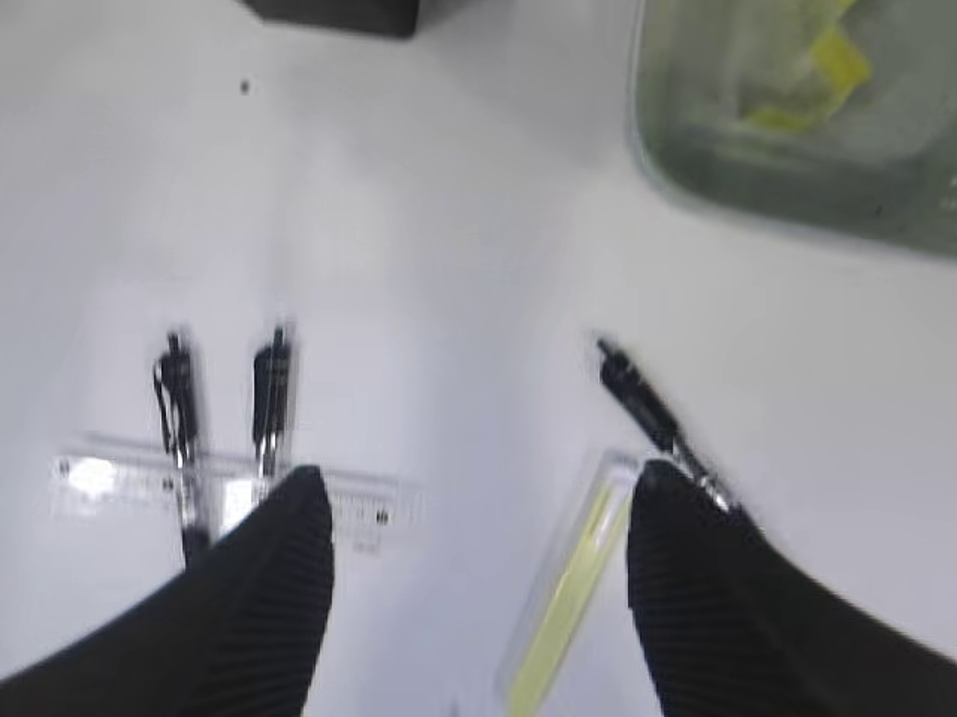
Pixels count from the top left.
- claw tip to the pen at pixel (174, 366) distance (millimeters): 257
